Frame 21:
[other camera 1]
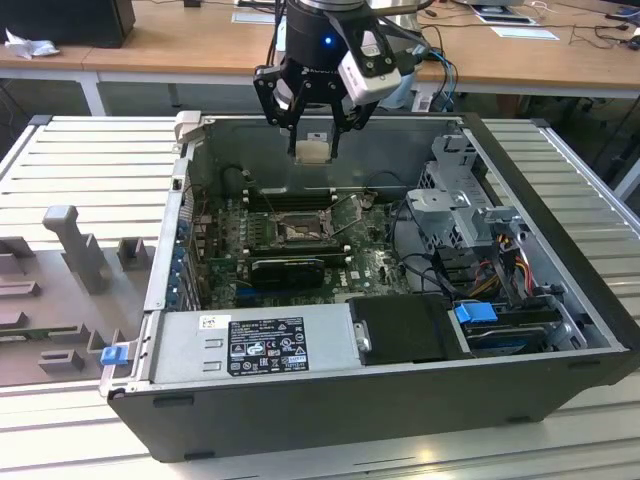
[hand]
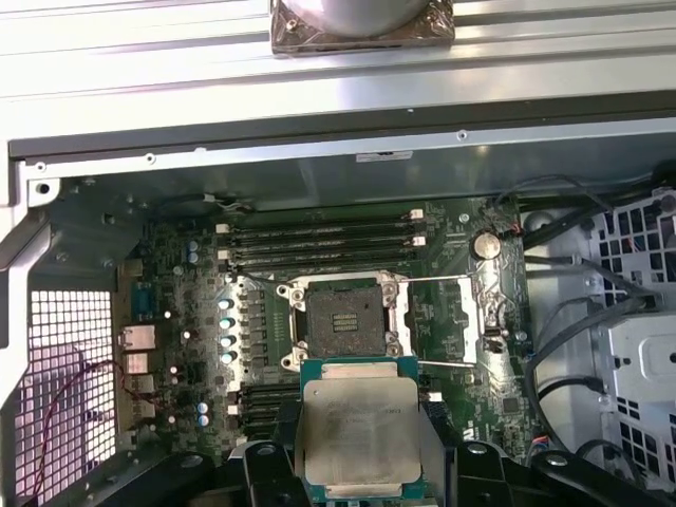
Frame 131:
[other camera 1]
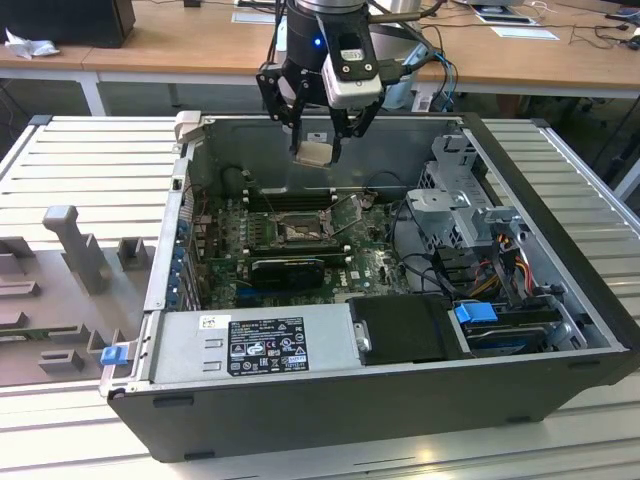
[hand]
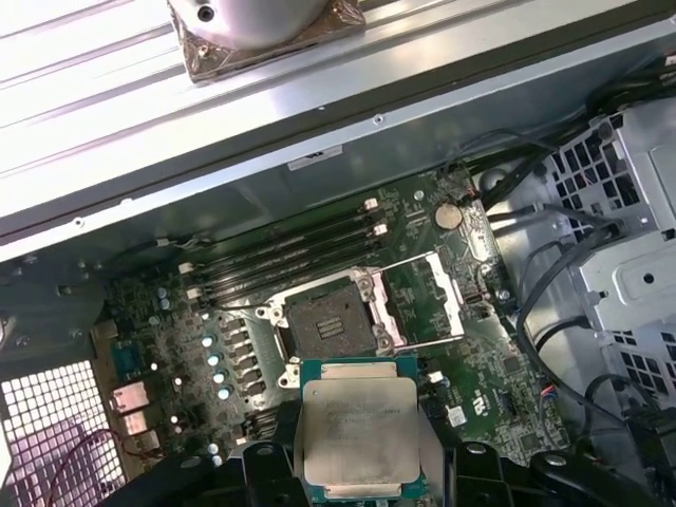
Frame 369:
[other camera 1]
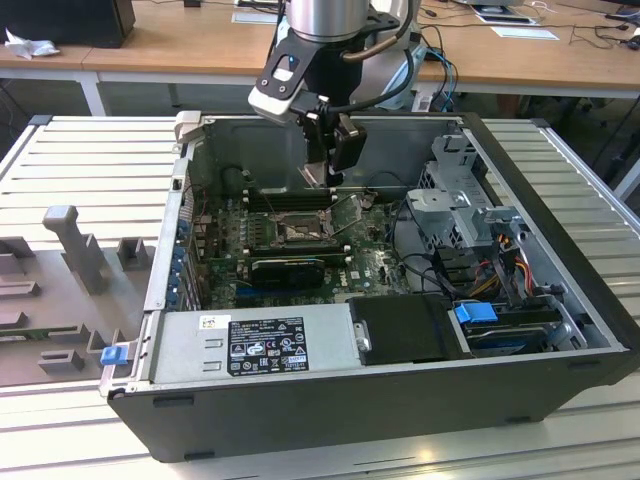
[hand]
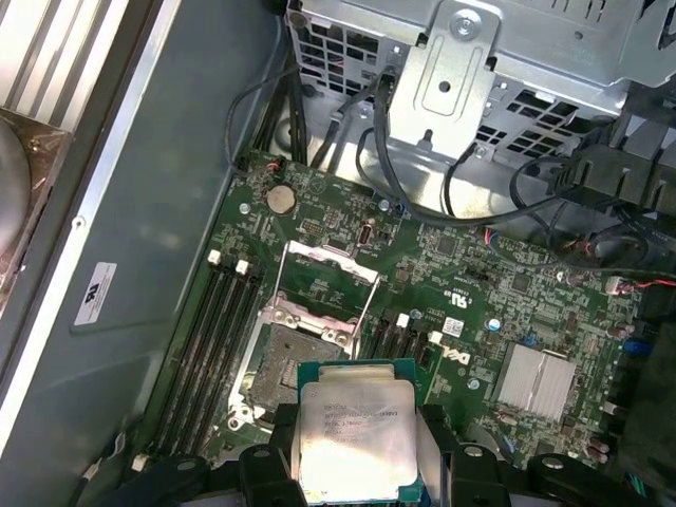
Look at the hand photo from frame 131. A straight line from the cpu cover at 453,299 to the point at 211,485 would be 0.208 metres long.
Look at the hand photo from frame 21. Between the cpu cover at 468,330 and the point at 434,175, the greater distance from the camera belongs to the cpu cover at 468,330.
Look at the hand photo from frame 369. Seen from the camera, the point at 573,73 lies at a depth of 0.224 metres.
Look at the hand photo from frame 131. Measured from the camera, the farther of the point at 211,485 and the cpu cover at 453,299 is the cpu cover at 453,299.
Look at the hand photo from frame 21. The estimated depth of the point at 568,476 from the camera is 0.098 metres.
